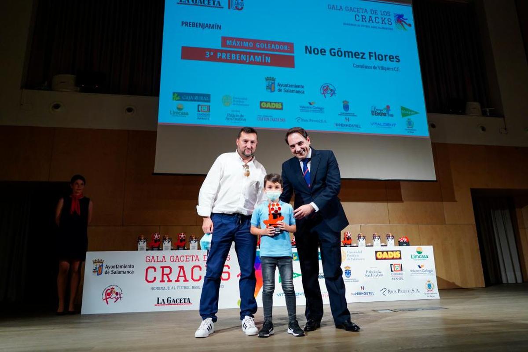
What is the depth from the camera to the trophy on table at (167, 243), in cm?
376.0
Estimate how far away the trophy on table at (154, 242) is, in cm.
394.9
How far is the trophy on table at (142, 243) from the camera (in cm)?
384.6
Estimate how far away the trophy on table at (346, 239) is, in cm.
415.6
